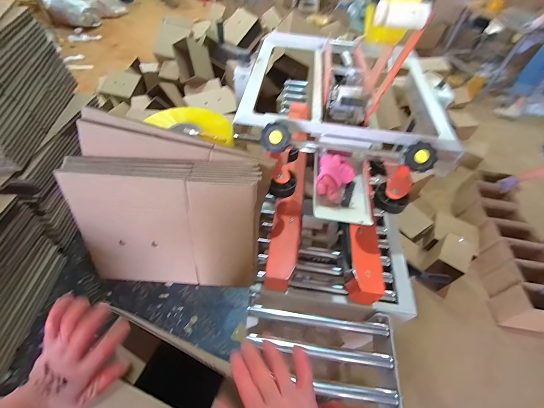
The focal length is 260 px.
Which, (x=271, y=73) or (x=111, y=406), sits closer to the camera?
(x=111, y=406)

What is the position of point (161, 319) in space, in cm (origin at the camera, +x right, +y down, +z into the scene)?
(-27.9, 29.1, 66.1)

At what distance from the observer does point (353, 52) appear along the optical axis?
87.7 cm

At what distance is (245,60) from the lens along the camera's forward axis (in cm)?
84.1

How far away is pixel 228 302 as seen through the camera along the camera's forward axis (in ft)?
2.286

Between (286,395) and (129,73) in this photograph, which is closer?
(286,395)

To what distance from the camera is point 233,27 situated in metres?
2.272

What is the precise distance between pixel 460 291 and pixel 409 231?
0.783 m

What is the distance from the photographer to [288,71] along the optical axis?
1.790m

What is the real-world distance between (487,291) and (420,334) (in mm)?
656

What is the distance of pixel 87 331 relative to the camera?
316mm

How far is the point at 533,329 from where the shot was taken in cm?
191.0

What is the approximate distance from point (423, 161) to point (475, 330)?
229.9 centimetres

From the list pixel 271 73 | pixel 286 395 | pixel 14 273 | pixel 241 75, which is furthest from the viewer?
pixel 271 73

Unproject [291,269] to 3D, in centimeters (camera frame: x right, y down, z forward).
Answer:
(5.0, 17.0, 68.6)

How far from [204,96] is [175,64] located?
911 mm

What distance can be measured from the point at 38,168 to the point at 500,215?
9.474 feet

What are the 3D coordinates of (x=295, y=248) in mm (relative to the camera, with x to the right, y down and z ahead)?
(63, 122, 715)

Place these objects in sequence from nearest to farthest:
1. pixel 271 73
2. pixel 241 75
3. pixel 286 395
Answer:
pixel 286 395 → pixel 241 75 → pixel 271 73

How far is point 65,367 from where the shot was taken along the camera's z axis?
31.8cm

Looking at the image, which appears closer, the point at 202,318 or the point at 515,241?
the point at 202,318

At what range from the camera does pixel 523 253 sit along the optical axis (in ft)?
6.275

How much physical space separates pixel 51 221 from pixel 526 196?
304.3cm
